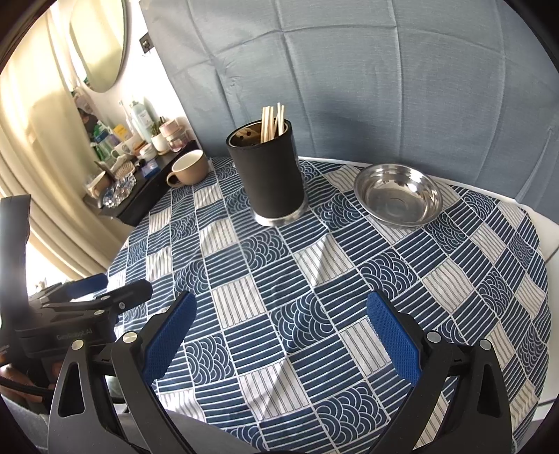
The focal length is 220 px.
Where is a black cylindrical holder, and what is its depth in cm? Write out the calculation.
Pixel: (269, 174)
Edges: (240, 178), (298, 157)
Apparent span = √((298 − 240)² + (178 − 157)²) = 62 px
Actual span ≈ 9.9 cm
Depth = focal length × actual span ÷ apparent span = 220 × 9.9 ÷ 62 = 35.1 cm
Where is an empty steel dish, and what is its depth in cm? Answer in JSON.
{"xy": [398, 194], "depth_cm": 36.9}
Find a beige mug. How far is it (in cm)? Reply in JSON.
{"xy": [188, 167], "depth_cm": 50.4}
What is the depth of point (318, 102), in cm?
37.3
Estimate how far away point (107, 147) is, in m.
0.674
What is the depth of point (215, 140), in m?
0.586
